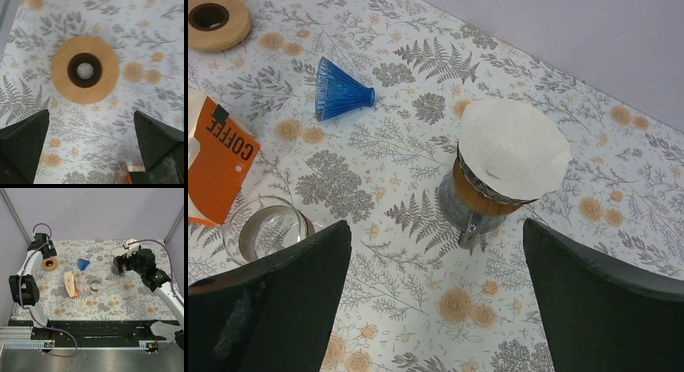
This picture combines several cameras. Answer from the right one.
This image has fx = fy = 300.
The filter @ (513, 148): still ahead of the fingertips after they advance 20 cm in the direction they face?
No.

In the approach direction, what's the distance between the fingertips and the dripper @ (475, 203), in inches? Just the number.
5.2

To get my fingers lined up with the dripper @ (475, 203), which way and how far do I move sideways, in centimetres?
4.5 right

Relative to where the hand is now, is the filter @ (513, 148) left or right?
right

